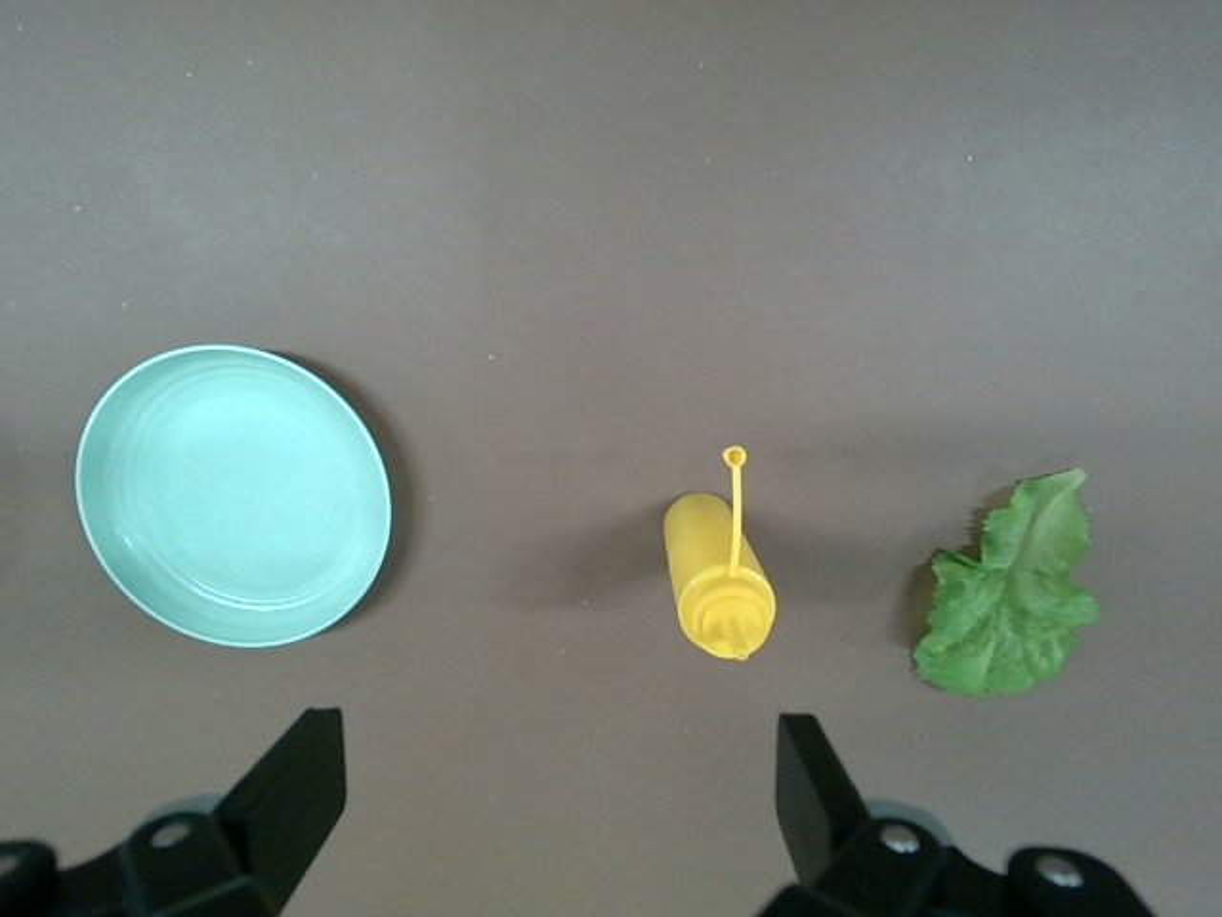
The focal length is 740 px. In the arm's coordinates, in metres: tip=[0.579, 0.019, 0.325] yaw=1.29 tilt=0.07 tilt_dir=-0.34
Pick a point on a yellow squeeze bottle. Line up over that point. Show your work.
Yellow squeeze bottle: at (722, 593)
Where the gripper would land: (596, 459)
Error right in the image ≈ 0.061 m
Error up in the image ≈ -0.038 m
Image right, in the arm's axes = (cos(yaw), sin(yaw)) = (cos(1.29), sin(1.29)) = (0.277, 0.961)
Image up, in the arm's axes = (-sin(yaw), cos(yaw)) = (-0.961, 0.277)
Move = error right * image right + error up * image up = 0.061 * (0.277, 0.961) + (-0.038) * (-0.961, 0.277) = (0.053, 0.048) m
Target = tip + move = (0.579, 0.019) + (0.053, 0.048) = (0.632, 0.067) m
Length of the move = sqrt(0.053^2 + 0.048^2) = 0.072 m
Lined up to begin with (within 0.02 m)? 0.072 >= 0.02, so no
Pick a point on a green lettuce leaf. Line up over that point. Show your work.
Green lettuce leaf: at (1007, 612)
Where the gripper would land: (596, 459)
Error right in the image ≈ 0.278 m
Error up in the image ≈ -0.109 m
Image right, in the arm's axes = (cos(yaw), sin(yaw)) = (cos(1.29), sin(1.29)) = (0.277, 0.961)
Image up, in the arm's axes = (-sin(yaw), cos(yaw)) = (-0.961, 0.277)
Move = error right * image right + error up * image up = 0.278 * (0.277, 0.961) + (-0.109) * (-0.961, 0.277) = (0.182, 0.237) m
Target = tip + move = (0.579, 0.019) + (0.182, 0.237) = (0.761, 0.256) m
Length of the move = sqrt(0.182^2 + 0.237^2) = 0.299 m
Lined up to begin with (within 0.02 m)? 0.299 >= 0.02, so no
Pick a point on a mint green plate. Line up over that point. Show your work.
Mint green plate: at (235, 491)
Where the gripper would land: (596, 459)
Error right in the image ≈ -0.238 m
Error up in the image ≈ -0.019 m
Image right, in the arm's axes = (cos(yaw), sin(yaw)) = (cos(1.29), sin(1.29)) = (0.277, 0.961)
Image up, in the arm's axes = (-sin(yaw), cos(yaw)) = (-0.961, 0.277)
Move = error right * image right + error up * image up = -0.238 * (0.277, 0.961) + (-0.019) * (-0.961, 0.277) = (-0.048, -0.234) m
Target = tip + move = (0.579, 0.019) + (-0.048, -0.234) = (0.531, -0.215) m
Length of the move = sqrt((-0.048)^2 + (-0.234)^2) = 0.239 m
Lined up to begin with (within 0.02 m)? 0.239 >= 0.02, so no
